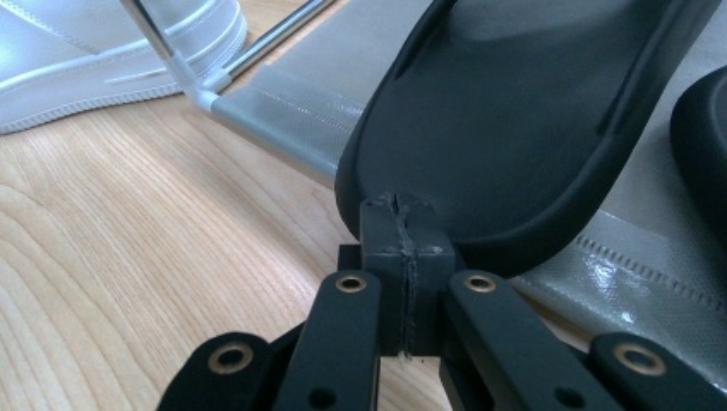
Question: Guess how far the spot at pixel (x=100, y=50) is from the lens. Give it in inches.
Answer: 8.4 inches

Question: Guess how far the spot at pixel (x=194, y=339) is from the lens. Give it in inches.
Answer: 5.7 inches

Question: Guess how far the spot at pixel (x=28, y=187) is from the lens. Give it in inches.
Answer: 8.6 inches

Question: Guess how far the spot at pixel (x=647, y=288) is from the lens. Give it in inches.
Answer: 4.7 inches

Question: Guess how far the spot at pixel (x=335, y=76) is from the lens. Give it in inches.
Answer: 8.3 inches

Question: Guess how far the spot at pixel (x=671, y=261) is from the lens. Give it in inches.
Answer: 4.8 inches

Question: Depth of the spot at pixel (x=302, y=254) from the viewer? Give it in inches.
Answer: 6.2 inches

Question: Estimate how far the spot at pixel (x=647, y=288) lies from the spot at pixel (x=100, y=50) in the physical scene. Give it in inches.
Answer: 11.3 inches

